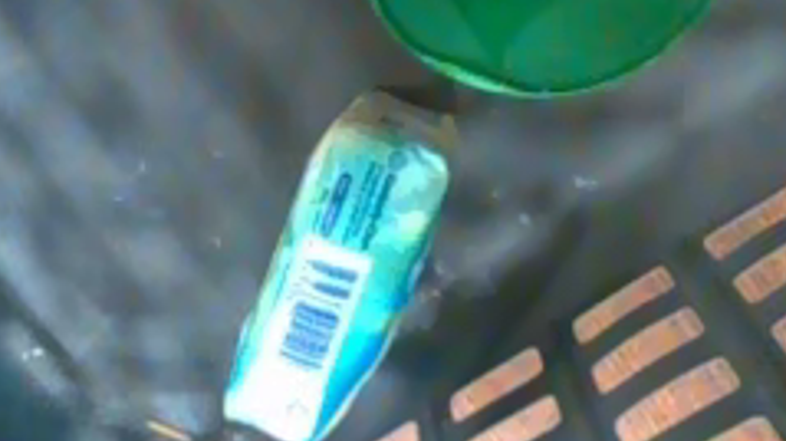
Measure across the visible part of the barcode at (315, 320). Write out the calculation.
True size ~ 2.4 cm
Edge pixels: (300, 367), (334, 264)
Size in the image = sqrt((334 - 300)**2 + (367 - 264)**2) = 108 px
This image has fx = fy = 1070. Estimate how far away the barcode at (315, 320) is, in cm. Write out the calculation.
Depth = focal length * true size / size in the image = 1070 * 2.4 / 108 = 23.8 cm
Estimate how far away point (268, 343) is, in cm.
23.5
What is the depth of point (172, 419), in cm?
30.0
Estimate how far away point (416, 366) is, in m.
0.282
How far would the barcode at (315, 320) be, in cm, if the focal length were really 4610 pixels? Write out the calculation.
Depth = focal length * true size / size in the image = 4610 * 2.4 / 108 = 102.4 cm
